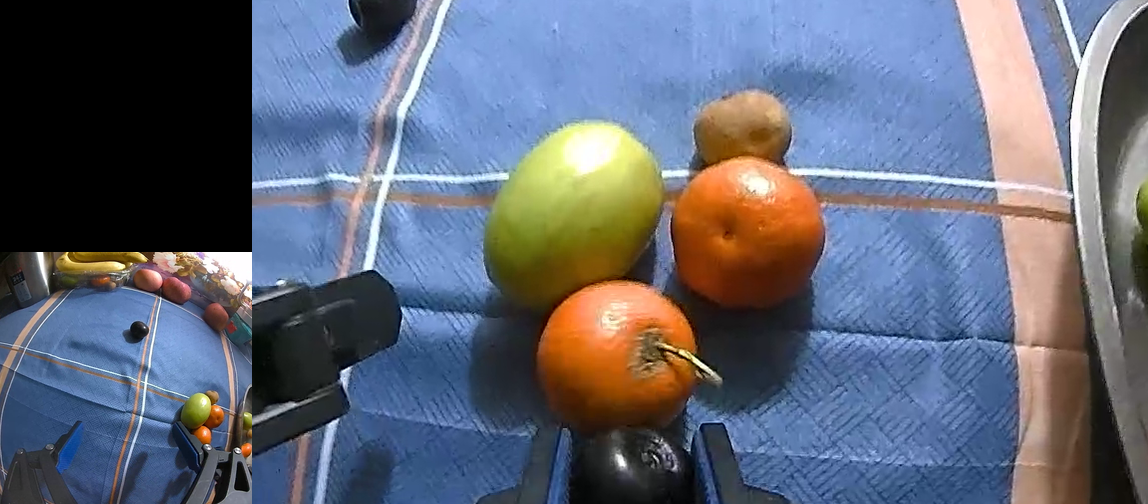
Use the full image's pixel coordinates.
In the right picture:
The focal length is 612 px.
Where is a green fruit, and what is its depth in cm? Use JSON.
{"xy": [574, 214], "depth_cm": 13.8}
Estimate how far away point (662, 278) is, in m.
0.162
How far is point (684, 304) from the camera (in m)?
0.159
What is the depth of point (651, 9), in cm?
19.4
